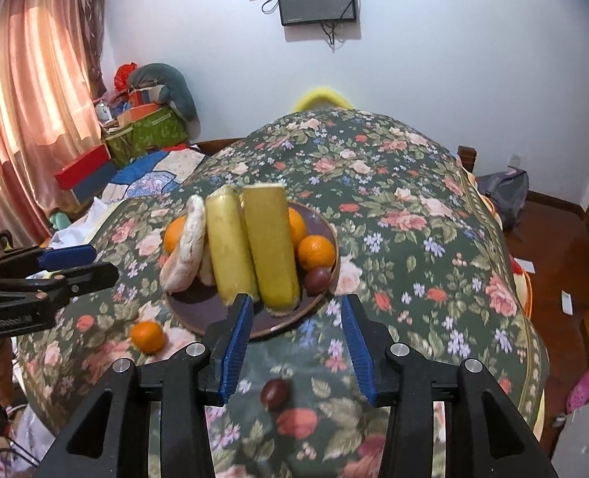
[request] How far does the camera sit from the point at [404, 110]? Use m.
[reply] Approx. 1.198 metres.
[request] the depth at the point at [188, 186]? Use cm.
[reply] Approx. 44.7 centimetres.
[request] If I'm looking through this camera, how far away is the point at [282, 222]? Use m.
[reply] Approx. 0.199 metres.
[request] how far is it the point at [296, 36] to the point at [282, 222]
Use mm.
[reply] Approx. 1393 millimetres.
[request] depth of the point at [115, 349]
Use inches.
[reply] Approx. 7.6 inches.
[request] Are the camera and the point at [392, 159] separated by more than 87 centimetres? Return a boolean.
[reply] False
